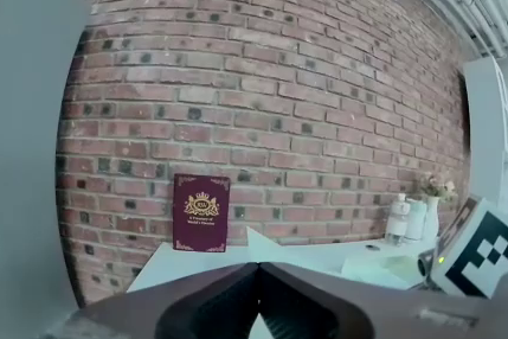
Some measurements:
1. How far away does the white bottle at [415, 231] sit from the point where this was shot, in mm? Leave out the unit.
562
